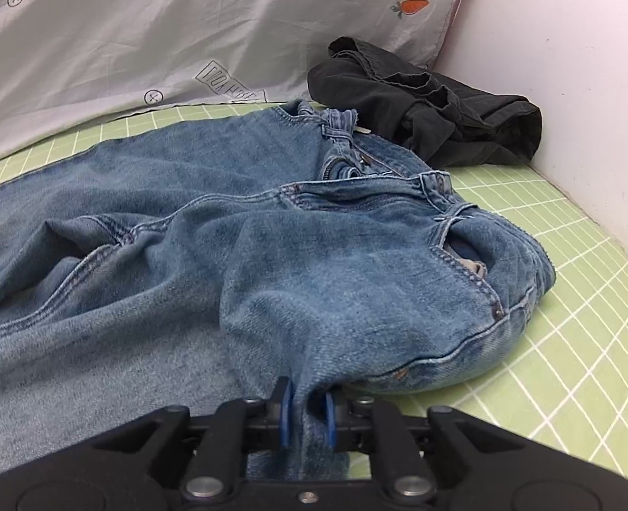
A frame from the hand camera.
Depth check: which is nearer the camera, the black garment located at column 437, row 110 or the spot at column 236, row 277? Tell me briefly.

The spot at column 236, row 277 is closer to the camera.

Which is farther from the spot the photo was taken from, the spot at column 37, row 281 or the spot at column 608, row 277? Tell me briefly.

Looks like the spot at column 608, row 277.

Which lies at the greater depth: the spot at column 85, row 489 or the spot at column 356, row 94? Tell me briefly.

That would be the spot at column 356, row 94.

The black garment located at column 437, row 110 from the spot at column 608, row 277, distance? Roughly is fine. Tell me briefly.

I get 276 mm.

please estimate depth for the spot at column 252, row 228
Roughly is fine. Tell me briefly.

222 mm from the camera.

